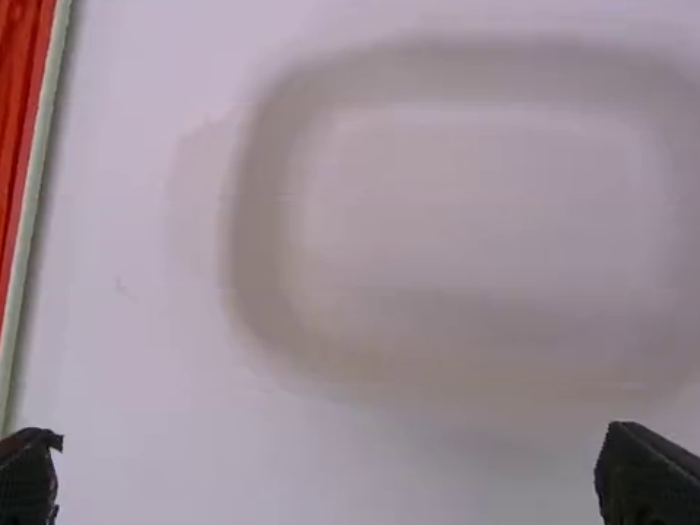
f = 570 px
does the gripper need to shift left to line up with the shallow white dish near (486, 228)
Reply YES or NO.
NO
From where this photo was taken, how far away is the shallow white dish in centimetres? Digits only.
24.0
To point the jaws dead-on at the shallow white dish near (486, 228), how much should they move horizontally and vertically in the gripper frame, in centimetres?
right 6.5; down 2.4
